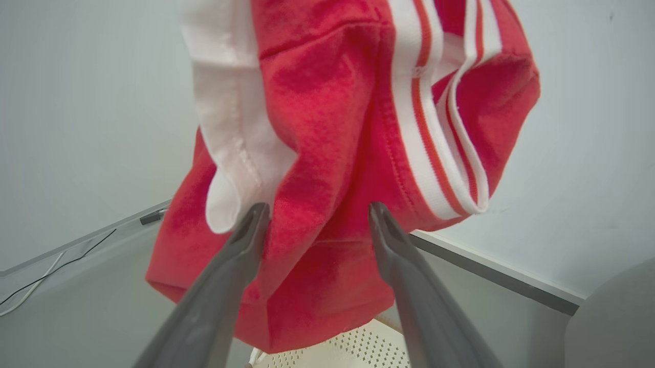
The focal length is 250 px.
(1) Not the pixel distance, the real one: how far is the basket located at (332, 352) from point (572, 48)? Reply in plain English.
Solution: Straight line: 674 millimeters.
(2) Not the pixel distance, the real one: how far is point (448, 254) from point (512, 318)? Reply in plain English.
Solution: Straight line: 202 millimeters.
(3) Not the pixel distance, the real one: how far is point (537, 21) from point (113, 123)? Reply in plain English.
Solution: Straight line: 900 millimeters.
